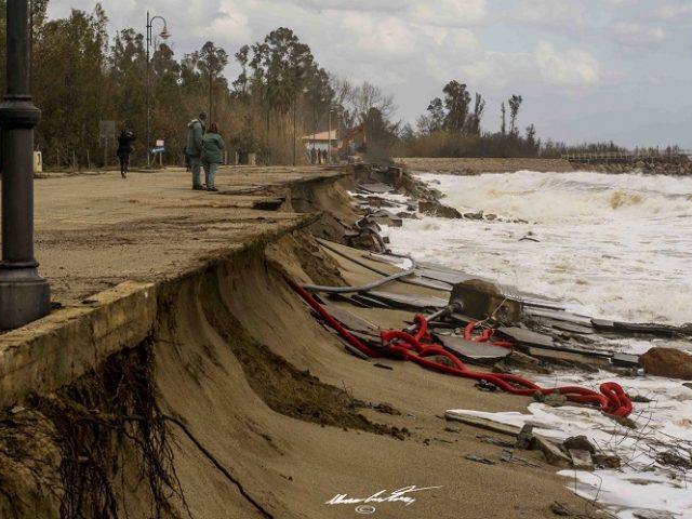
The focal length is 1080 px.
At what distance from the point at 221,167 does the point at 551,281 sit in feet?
112

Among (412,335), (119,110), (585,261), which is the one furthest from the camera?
(119,110)

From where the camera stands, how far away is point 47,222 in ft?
41.2

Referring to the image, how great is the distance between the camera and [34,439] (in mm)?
3804

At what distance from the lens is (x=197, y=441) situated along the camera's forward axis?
5.45 metres

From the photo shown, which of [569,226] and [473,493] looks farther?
[569,226]

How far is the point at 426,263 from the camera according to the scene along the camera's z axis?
2360 cm

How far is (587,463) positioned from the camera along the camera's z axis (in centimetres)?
772

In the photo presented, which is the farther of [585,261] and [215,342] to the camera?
[585,261]

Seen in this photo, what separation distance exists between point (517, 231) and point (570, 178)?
4368 centimetres

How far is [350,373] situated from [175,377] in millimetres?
3769

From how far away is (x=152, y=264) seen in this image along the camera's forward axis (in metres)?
7.31

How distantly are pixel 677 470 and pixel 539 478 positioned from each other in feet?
4.61

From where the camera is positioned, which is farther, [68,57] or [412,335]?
[68,57]

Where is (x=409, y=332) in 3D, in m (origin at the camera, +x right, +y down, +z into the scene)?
(0.72, 0.83, 12.35)

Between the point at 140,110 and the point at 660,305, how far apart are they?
45059 mm

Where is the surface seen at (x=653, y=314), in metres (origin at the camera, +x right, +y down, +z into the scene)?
(5.15, 0.91, 18.02)

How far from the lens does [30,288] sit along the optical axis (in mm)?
4625

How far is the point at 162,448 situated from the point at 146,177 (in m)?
28.7

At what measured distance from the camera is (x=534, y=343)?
13.1 metres

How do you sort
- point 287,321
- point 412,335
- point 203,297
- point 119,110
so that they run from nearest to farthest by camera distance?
1. point 203,297
2. point 287,321
3. point 412,335
4. point 119,110

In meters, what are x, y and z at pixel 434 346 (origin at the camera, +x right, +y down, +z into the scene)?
(0.93, 0.92, 11.39)

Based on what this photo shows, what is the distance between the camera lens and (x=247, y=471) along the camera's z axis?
5808 millimetres
